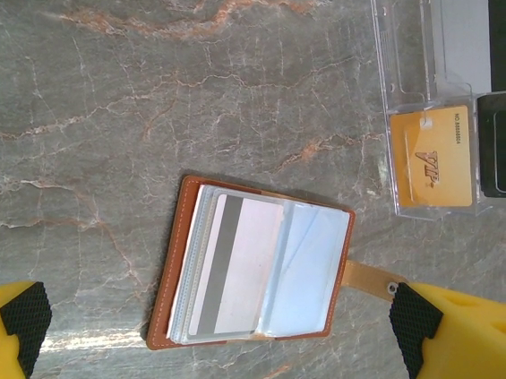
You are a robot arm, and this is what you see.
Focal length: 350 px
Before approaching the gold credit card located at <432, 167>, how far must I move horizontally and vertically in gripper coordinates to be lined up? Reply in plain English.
To line the gripper up with the gold credit card located at <432, 167> in its own frame, it should move 17.8 centimetres to the right and 5.5 centimetres down.
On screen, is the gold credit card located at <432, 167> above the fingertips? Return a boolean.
True.
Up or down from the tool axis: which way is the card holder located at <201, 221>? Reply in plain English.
In the gripper's own frame, the vertical direction toward the card holder located at <201, 221> is down.
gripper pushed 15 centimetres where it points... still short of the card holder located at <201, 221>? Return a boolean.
False
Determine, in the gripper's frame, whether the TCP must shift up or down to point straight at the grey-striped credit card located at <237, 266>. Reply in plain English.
In gripper coordinates, the vertical direction toward the grey-striped credit card located at <237, 266> is down.
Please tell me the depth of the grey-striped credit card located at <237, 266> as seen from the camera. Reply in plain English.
From the viewpoint of this photo, the grey-striped credit card located at <237, 266> is 22.3 centimetres away.
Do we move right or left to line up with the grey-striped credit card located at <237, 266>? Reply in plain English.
Aligning the TCP with the grey-striped credit card located at <237, 266> requires a shift to the right.
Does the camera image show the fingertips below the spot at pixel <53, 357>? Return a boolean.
False.
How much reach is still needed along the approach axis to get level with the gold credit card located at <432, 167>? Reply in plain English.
In the pointing direction, the distance still to close between the jaws and the gold credit card located at <432, 167> is 19.8 centimetres.
